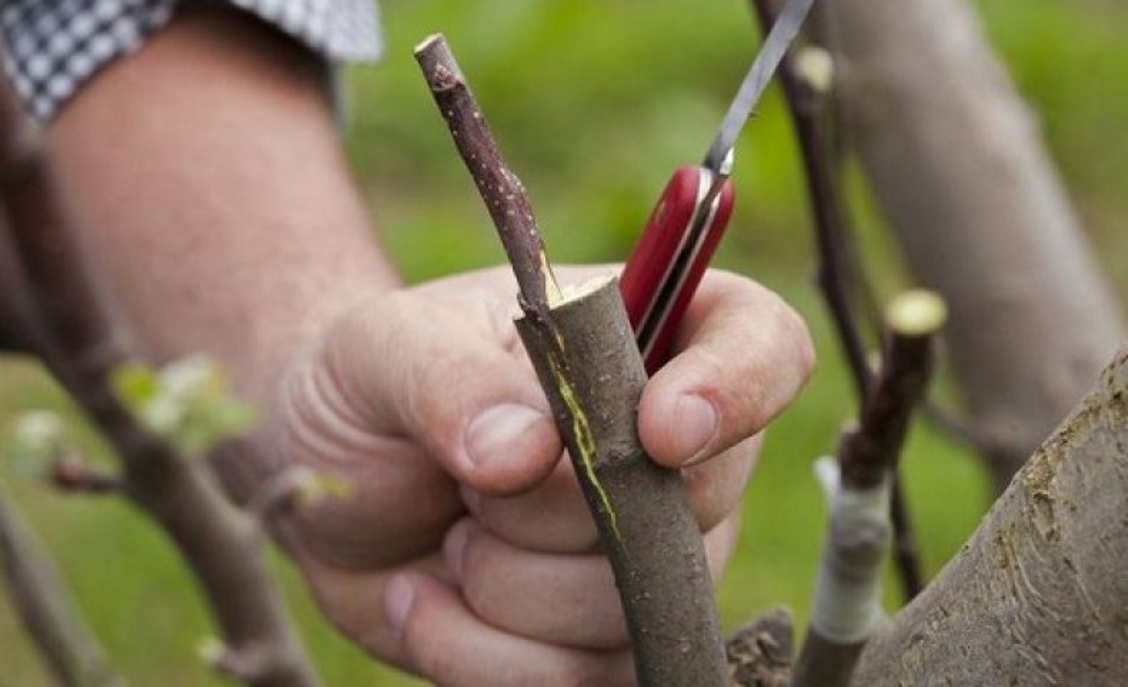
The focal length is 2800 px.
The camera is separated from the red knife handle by 75 centimeters.
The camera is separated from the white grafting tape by 79 centimeters.
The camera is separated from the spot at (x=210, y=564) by 98 centimeters.
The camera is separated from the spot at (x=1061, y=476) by 66 centimeters.
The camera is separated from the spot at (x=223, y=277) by 115 centimeters.
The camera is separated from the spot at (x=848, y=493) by 79 centimeters.
